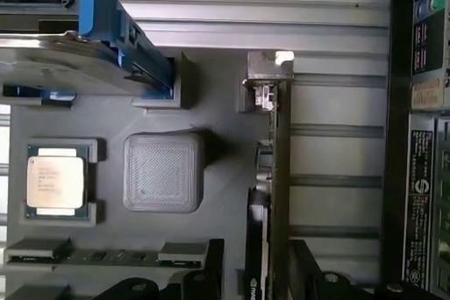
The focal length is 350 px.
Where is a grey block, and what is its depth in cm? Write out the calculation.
Location: (164, 171)
Edges: (163, 212), (164, 132)
Size in pixels = sqrt((164 - 163)^2 + (212 - 132)^2) = 80 px
Real size ≈ 2.9 cm
Distance from the camera = focal length * real size / size in pixels = 350 * 2.9 / 80 = 12.7 cm
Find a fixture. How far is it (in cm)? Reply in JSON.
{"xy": [213, 122], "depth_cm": 26.6}
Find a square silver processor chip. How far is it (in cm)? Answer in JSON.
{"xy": [54, 186], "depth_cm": 25.0}
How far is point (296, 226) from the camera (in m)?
0.268
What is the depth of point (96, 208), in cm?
25.3
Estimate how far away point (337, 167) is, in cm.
26.9
